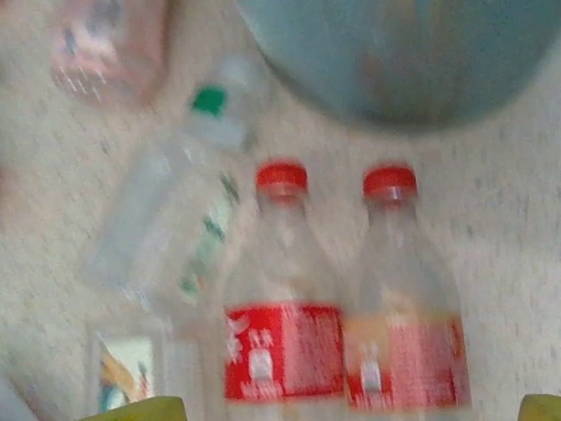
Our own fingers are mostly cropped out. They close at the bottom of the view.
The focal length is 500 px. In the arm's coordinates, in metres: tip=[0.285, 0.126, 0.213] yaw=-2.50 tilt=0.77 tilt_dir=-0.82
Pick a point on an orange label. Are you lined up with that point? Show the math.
Orange label: at (406, 360)
Going straight down, the gripper lands at: (383, 403)
Offset right in the picture: about 0.011 m
Offset up in the picture: about 0.018 m
Picture right, in the arm's axes = (cos(yaw), sin(yaw)) = (cos(-2.50), sin(-2.50)) = (-0.801, -0.598)
Picture up, in the arm's axes = (-sin(yaw), cos(yaw)) = (0.598, -0.801)
Move = offset right * picture right + offset up * picture up = 0.011 * (-0.801, -0.598) + 0.018 * (0.598, -0.801) = (0.002, -0.021) m
New position = tip + move = (0.285, 0.126) + (0.002, -0.021) = (0.287, 0.105) m
Length of the move = sqrt(0.002^2 + (-0.021)^2) = 0.021 m
Lined up (within 0.02 m)? 0.021 >= 0.02, so no
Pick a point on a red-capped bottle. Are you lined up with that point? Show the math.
Red-capped bottle: at (283, 360)
Going straight down, the gripper lands at: (383, 403)
Offset right in the picture: about -0.046 m
Offset up in the picture: about 0.019 m
Picture right, in the arm's axes = (cos(yaw), sin(yaw)) = (cos(-2.50), sin(-2.50)) = (-0.801, -0.598)
Picture up, in the arm's axes = (-sin(yaw), cos(yaw)) = (0.598, -0.801)
Move = offset right * picture right + offset up * picture up = -0.046 * (-0.801, -0.598) + 0.019 * (0.598, -0.801) = (0.048, 0.012) m
New position = tip + move = (0.285, 0.126) + (0.048, 0.012) = (0.333, 0.138) m
Length of the move = sqrt(0.048^2 + 0.012^2) = 0.049 m
Lined up (within 0.02 m)? 0.049 >= 0.02, so no
